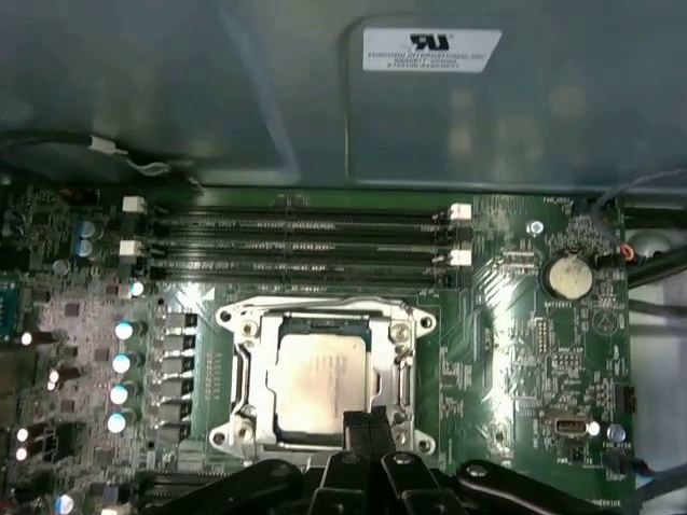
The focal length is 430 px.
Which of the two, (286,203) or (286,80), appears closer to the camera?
(286,80)

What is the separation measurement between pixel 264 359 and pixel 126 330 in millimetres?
64

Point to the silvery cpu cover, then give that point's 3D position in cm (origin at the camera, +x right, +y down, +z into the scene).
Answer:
(321, 316), at (-1.0, 2.7, 19.6)

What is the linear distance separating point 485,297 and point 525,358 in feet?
0.109

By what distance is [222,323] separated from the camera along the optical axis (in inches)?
7.87

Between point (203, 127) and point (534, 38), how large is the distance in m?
0.108

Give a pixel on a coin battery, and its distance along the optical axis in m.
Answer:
(566, 277), 0.197 m

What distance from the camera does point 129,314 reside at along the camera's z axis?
0.663 ft

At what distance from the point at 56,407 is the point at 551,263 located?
0.791ft

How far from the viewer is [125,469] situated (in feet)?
0.635

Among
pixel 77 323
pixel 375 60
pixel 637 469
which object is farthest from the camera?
pixel 77 323

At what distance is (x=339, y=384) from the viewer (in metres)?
0.190

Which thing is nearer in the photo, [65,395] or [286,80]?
[286,80]

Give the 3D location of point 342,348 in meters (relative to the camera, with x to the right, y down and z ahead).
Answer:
(-0.001, 0.041, 0.191)

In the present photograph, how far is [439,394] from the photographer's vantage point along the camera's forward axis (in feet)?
0.645

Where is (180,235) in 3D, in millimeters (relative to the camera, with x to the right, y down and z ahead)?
(-78, -11, 204)

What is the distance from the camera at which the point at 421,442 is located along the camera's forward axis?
0.195 metres

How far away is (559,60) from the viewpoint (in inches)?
4.03

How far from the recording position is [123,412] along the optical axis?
0.633ft
